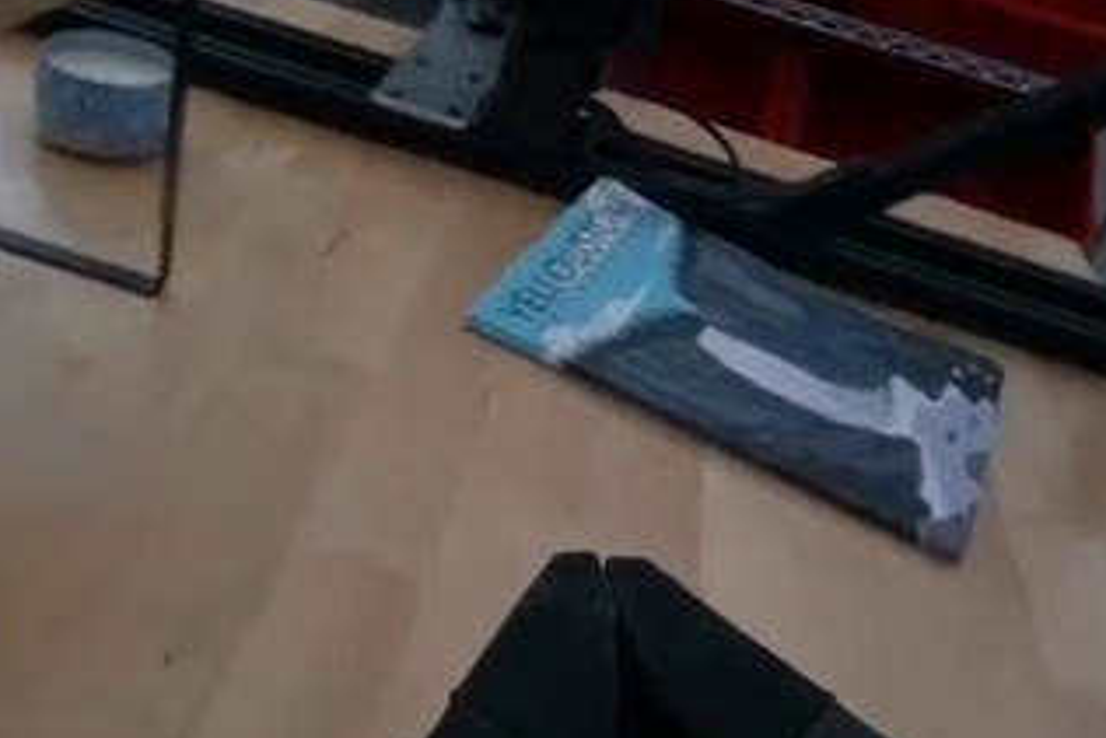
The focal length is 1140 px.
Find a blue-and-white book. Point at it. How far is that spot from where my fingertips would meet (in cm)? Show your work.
Where the fingertips would meet: pixel (614, 614), depth ~ 11.0 cm
Blue-and-white book: pixel (855, 403), depth ~ 48.6 cm
Forward = object depth - fingertip depth = 48.6 - 11.0 = 37.6 cm
Right of the fingertips ~ 13.8 cm
Down from the fingertips ~ -2.5 cm
Distance = sqrt(forward**2 + right**2 + down**2) = sqrt(37.6**2 + 13.8**2 + (-2.5)**2) = 40.1 cm
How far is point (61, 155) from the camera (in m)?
0.50
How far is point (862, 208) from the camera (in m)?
0.57
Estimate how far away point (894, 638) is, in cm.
38.6
